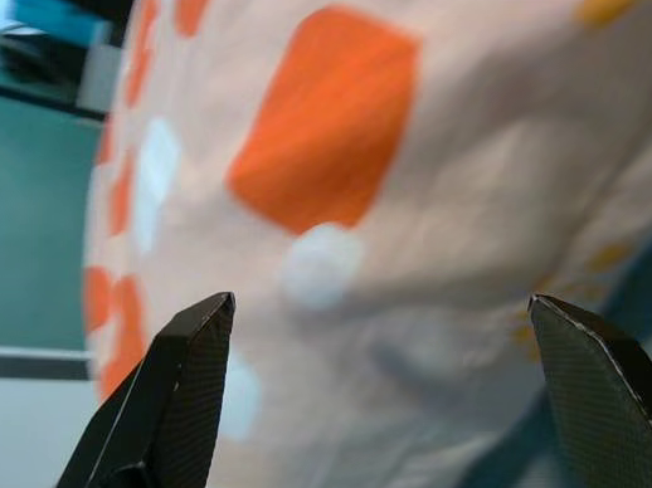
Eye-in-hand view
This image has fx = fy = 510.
the surface at (288,92) range from camera: 13.6 cm
the surface at (311,245) depth: 13.3 cm
more distant of the surface at (569,135) / the surface at (66,482): The surface at (569,135)
nearer item, the surface at (180,375) vs the surface at (609,245): The surface at (180,375)
distance from camera to the surface at (366,239): 12.3 cm
